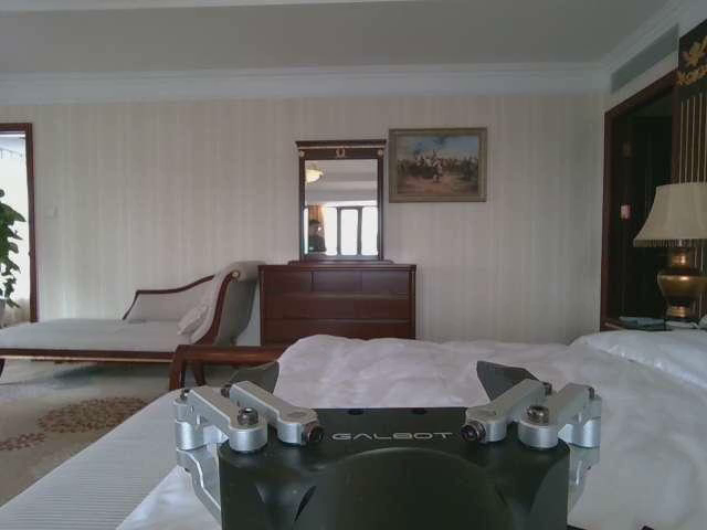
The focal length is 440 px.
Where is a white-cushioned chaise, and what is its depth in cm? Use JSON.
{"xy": [122, 326], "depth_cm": 336.4}
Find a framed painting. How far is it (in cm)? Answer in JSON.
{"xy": [436, 165], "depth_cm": 356.9}
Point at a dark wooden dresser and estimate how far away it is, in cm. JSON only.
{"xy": [337, 300], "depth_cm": 317.8}
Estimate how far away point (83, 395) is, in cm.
285.2
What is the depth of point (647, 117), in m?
3.226
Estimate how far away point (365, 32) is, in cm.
299.3
